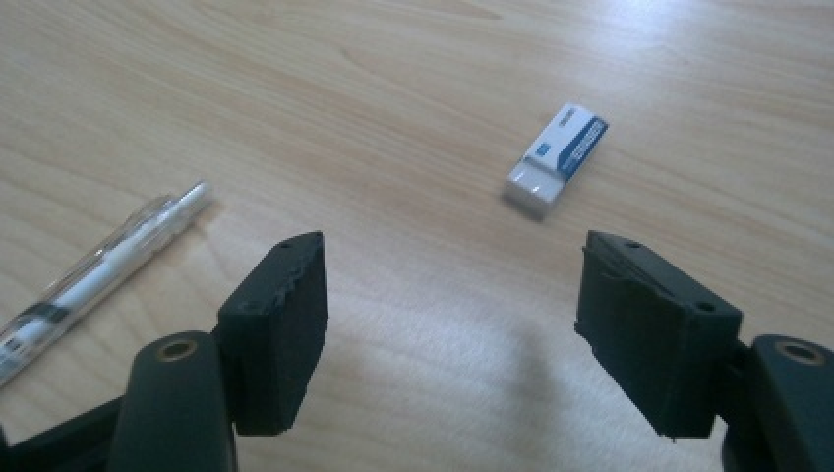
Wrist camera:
Query: If a curtain were drawn across the photo starting from the right edge, would the eraser be hidden before the centre is?
Result: Yes
Query: If the camera turned toward the eraser and badly overshot, from which edge of the view would the eraser leave, left or right?
Result: Left
